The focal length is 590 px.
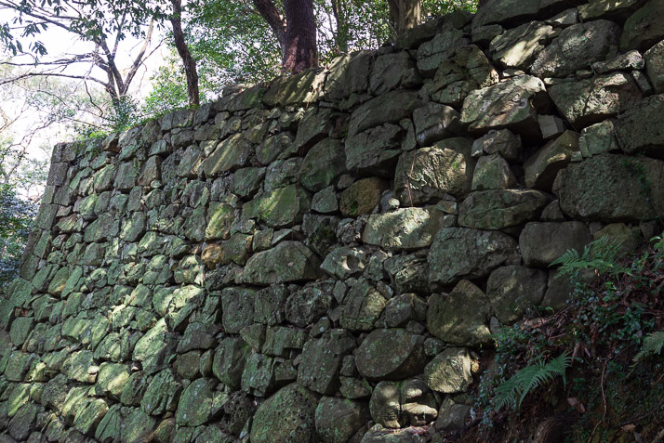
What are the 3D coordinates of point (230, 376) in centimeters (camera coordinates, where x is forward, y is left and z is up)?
(471, 79, -121)

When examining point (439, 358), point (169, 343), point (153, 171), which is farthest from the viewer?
point (153, 171)

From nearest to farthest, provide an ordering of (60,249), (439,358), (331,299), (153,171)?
1. (439,358)
2. (331,299)
3. (153,171)
4. (60,249)

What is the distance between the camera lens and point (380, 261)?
4.06 metres

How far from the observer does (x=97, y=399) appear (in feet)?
19.4

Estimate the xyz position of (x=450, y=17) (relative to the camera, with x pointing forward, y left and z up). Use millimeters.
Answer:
(4213, -867, 1495)

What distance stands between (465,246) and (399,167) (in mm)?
897

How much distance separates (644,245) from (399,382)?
1.61 m

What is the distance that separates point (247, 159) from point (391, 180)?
69.4 inches

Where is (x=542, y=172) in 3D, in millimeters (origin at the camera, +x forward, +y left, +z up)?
(3412, -1248, 292)

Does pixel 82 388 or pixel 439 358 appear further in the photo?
pixel 82 388

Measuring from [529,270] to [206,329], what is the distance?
2.95m

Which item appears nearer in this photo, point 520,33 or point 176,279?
point 520,33

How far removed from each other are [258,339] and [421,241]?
162 cm

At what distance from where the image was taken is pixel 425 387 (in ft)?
11.4

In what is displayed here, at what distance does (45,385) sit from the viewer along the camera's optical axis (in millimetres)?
6675

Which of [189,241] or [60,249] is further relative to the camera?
[60,249]

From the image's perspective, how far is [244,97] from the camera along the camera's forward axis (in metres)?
5.80

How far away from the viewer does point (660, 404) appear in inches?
90.4

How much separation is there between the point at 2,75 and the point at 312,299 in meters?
17.5

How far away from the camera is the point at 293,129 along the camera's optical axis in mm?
5247

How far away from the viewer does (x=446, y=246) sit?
3.66 metres

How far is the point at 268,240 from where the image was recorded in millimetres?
5018
